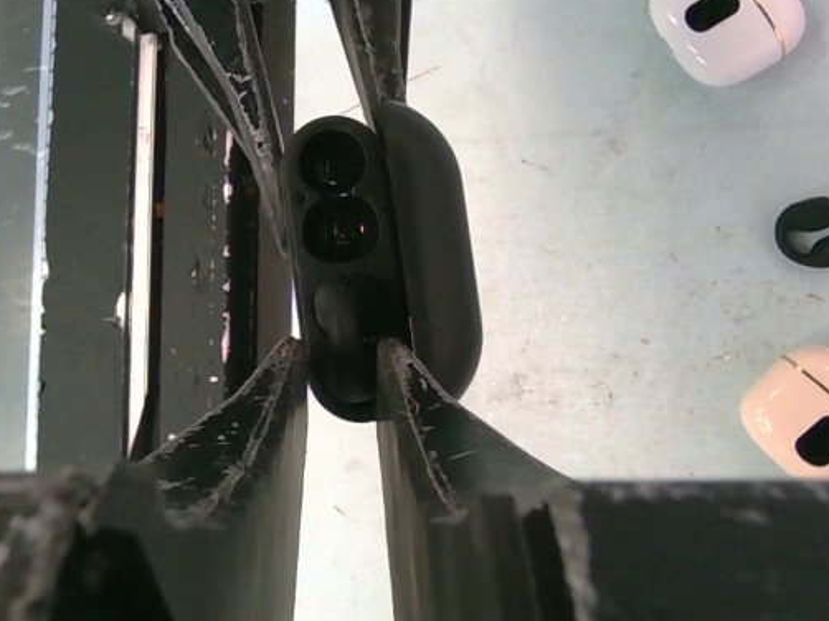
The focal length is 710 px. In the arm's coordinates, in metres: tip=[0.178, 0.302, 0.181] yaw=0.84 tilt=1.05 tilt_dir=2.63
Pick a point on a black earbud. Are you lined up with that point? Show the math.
Black earbud: pixel (811, 215)
Going straight down, the gripper lands at: (339, 352)
Gap right in the image ≈ 0.123 m
Gap up in the image ≈ 0.049 m
Image right, in the arm's axes = (cos(yaw), sin(yaw)) = (cos(0.84), sin(0.84)) = (0.667, 0.745)
Image up, in the arm's axes = (-sin(yaw), cos(yaw)) = (-0.745, 0.667)
Move = gap right × image right + gap up × image up = 0.123 × (0.667, 0.745) + 0.049 × (-0.745, 0.667) = (0.046, 0.124) m
New position = tip + move = (0.178, 0.302) + (0.046, 0.124) = (0.224, 0.426) m
Distance to move = √(0.046² + 0.124²) = 0.132 m
Lined up (within 0.02 m)? 0.132 ≥ 0.02, so no
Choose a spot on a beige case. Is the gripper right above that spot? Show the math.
Beige case: pixel (816, 385)
Going straight down, the gripper lands at: (339, 352)
Gap right in the image ≈ 0.118 m
Gap up in the image ≈ -0.013 m
Image right, in the arm's axes = (cos(yaw), sin(yaw)) = (cos(0.84), sin(0.84)) = (0.667, 0.745)
Image up, in the arm's axes = (-sin(yaw), cos(yaw)) = (-0.745, 0.667)
Move = gap right × image right + gap up × image up = 0.118 × (0.667, 0.745) + (-0.013) × (-0.745, 0.667) = (0.088, 0.079) m
New position = tip + move = (0.178, 0.302) + (0.088, 0.079) = (0.266, 0.381) m
Distance to move = √(0.088² + 0.079²) = 0.118 m
Lined up (within 0.02 m)? 0.118 ≥ 0.02, so no
